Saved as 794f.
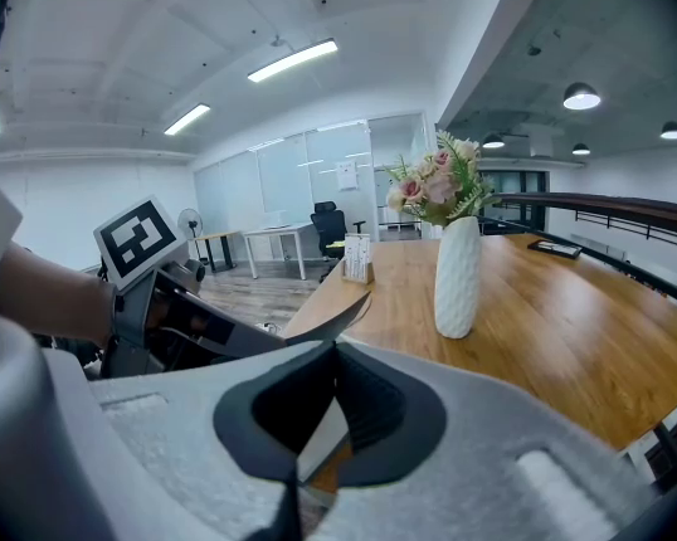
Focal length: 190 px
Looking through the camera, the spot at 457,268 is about 0.26 metres away.
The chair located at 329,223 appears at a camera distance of 2.66 metres.
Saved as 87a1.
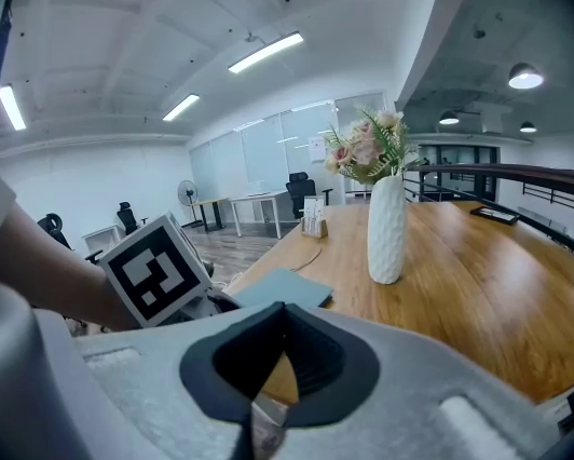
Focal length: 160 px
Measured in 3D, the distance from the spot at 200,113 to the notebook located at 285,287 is 5.21 metres.
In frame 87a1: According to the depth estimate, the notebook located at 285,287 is 0.33 metres from the camera.
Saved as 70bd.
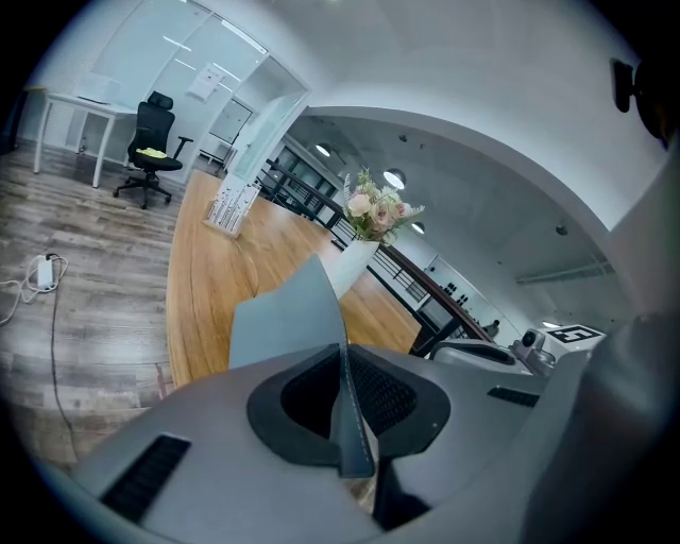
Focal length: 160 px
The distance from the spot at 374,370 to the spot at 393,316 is 0.67 metres.
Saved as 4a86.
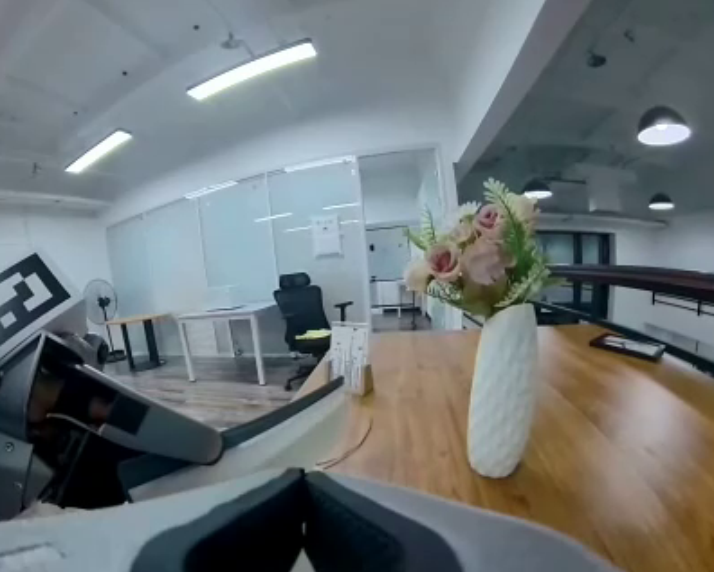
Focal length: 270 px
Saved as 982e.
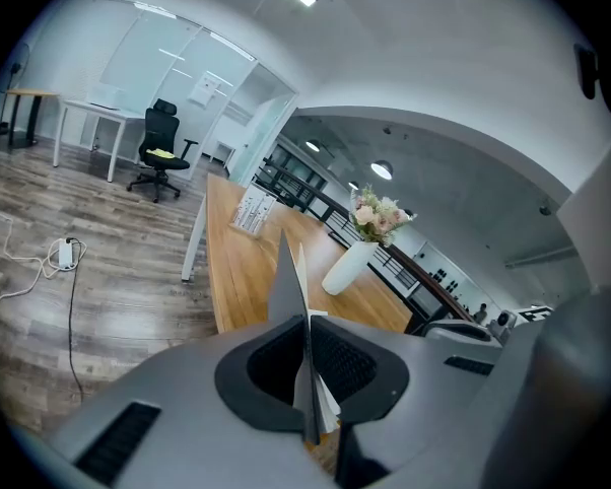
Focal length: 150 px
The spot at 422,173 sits 3.11 metres from the camera.
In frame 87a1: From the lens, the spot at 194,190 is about 4.55 metres away.
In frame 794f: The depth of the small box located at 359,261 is 0.58 metres.
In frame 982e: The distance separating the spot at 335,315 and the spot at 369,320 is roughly 0.17 metres.
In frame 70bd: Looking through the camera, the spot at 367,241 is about 0.35 metres away.
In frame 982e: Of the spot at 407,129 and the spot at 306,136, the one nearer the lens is the spot at 407,129.
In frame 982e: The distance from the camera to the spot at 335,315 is 0.38 metres.
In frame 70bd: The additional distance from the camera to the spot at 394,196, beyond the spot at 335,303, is 0.17 metres.
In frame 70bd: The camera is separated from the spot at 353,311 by 0.48 metres.
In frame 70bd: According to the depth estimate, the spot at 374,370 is 0.08 metres from the camera.
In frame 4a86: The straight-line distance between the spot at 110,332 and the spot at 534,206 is 5.44 metres.
